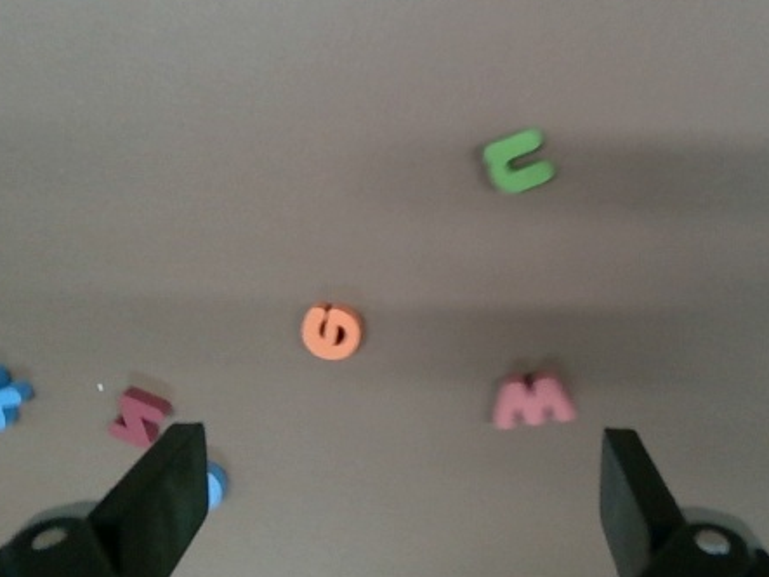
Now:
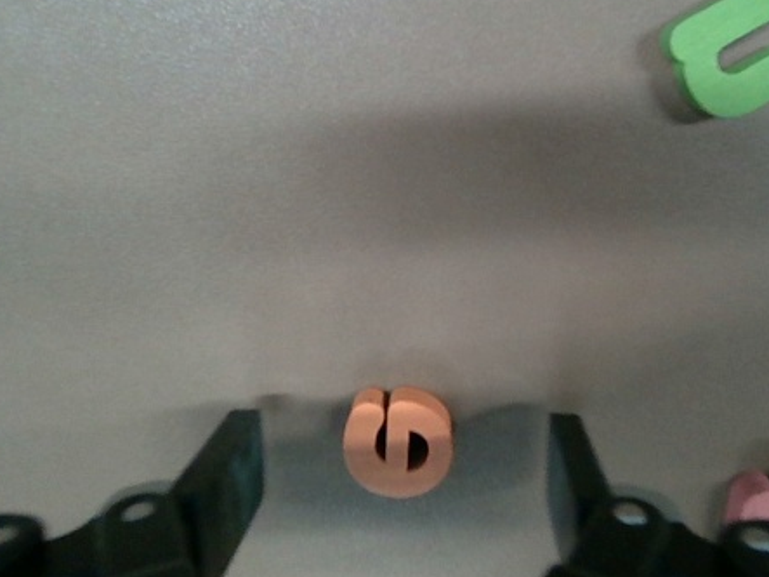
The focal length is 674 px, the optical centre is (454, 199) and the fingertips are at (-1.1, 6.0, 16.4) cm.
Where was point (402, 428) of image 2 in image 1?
[335, 323]
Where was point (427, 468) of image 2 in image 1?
[346, 345]
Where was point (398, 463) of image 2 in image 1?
[330, 340]
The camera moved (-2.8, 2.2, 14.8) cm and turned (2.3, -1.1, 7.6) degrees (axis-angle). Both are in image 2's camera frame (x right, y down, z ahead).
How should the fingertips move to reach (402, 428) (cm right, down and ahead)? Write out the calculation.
Same point in image 1: (335, 323)
Lens distortion: small
Without the rotation = (335, 323) rotated by (-2.3, 1.1, -7.6) degrees = (367, 365)
Shift in y = 365 - 428 = -63 px
Pixels from centre = 365 - 199 = 166 px
Depth = (focal length × move down - pixels from centre × move ahead) / shift = (674 × 2.2 - 166 × 14.8) / (-63) = (1482.8 - 2456.8) / (-63) = -974 / (-63) = 15.5 cm
Right of the camera = (x - centre x) × depth / focal length = (402 - 454) × 15.5 / 674 = -1.2 cm
Down from the camera = (y - centre y) × depth / focal length = (428 - 199) × 15.5 / 674 = 5.3 cm
From the fingertips = (right, down, depth) - fingertips = (-1.2, 5.3, 15.5) - (-1.1, 6.0, 16.4) = (-0.1, -0.7, -0.9) cm
Between the fingers? yes
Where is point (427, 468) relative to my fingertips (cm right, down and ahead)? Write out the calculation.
Same point in image 1: (346, 345)
Lens distortion: small
Without the rotation = (346, 345) rotated by (-2.3, 1.1, -7.6) degrees = (380, 385)
Shift in y = 385 - 468 = -83 px
Pixels from centre = 385 - 199 = 186 px
Depth = (focal length × move down - pixels from centre × move ahead) / shift = (674 × 2.2 - 186 × 14.8) / (-83) = (1482.8 - 2752.8) / (-83) = -1270 / (-83) = 15.3 cm
Right of the camera = (x - centre x) × depth / focal length = (427 - 454) × 15.3 / 674 = -0.6 cm
Down from the camera = (y - centre y) × depth / focal length = (468 - 199) × 15.3 / 674 = 6.1 cm
From the fingertips = (right, down, depth) - fingertips = (-0.6, 6.1, 15.3) - (-1.1, 6.0, 16.4) = (0.5, 0.1, -1.1) cm
Between the fingers? yes
